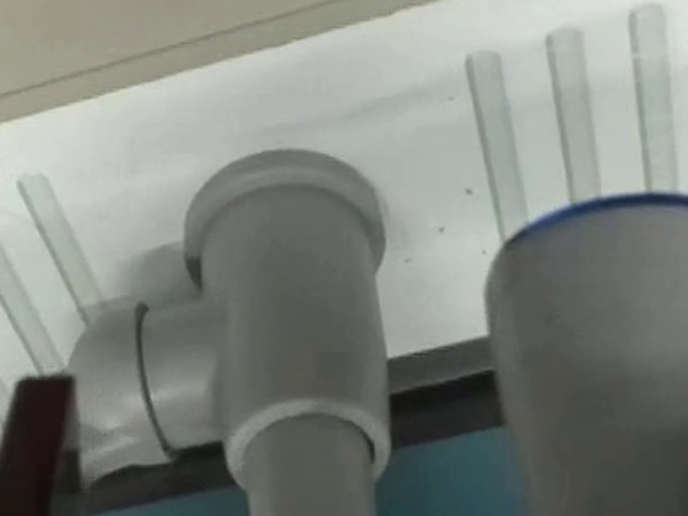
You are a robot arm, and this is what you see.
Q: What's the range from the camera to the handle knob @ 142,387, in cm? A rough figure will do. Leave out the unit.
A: 27
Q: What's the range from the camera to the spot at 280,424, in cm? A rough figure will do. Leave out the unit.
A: 25
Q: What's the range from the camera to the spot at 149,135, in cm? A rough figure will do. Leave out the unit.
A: 30
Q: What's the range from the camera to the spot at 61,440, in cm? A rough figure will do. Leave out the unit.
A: 13
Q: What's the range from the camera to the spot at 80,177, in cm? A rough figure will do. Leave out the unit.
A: 31
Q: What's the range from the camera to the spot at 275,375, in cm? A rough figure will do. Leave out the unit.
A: 25
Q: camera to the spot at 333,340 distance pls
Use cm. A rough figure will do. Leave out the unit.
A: 26
